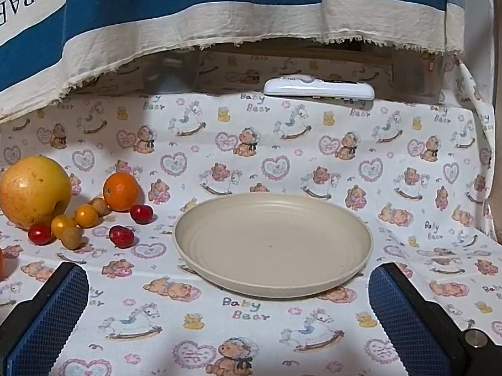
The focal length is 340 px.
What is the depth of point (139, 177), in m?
0.448
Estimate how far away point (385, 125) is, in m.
0.412
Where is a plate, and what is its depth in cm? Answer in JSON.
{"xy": [249, 243], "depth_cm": 34.0}
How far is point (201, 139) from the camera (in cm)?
43.0
